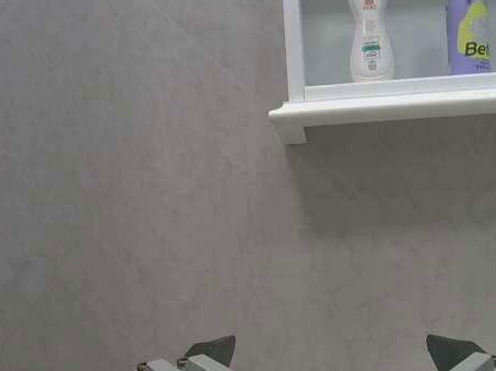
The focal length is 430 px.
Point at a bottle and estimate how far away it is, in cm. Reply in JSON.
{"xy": [467, 13], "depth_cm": 45.6}
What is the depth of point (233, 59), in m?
0.566
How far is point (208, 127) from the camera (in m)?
0.571
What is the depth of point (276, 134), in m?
0.570
